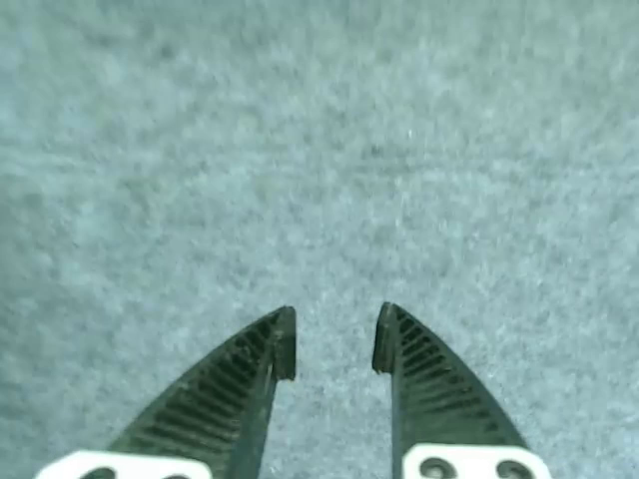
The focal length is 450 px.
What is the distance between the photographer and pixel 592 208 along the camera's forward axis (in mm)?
191

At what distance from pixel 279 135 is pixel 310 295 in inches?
2.72

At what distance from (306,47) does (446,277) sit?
0.11 m

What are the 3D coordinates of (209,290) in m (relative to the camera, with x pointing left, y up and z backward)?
(0.051, -0.021, -0.185)

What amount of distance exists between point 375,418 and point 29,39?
21.2 cm

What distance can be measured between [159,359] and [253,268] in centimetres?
5.1

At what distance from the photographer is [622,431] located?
189mm

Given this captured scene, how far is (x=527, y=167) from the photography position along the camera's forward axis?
191mm

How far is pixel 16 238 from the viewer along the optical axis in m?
0.18

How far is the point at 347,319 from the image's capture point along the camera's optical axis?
18.8cm

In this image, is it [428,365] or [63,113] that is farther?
[63,113]

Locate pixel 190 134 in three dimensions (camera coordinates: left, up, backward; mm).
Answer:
(59, 44, -187)

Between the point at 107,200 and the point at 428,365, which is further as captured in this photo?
the point at 107,200

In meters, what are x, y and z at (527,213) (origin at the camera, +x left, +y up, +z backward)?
(-0.082, 0.011, -0.190)

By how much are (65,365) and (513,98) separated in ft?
0.70

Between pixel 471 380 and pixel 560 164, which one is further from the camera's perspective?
pixel 560 164

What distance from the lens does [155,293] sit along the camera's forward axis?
182 millimetres

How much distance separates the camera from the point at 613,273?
0.625ft

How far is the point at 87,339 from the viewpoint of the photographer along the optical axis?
17.7 cm

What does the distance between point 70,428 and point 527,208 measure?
204mm

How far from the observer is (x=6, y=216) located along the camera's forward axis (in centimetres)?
17.8
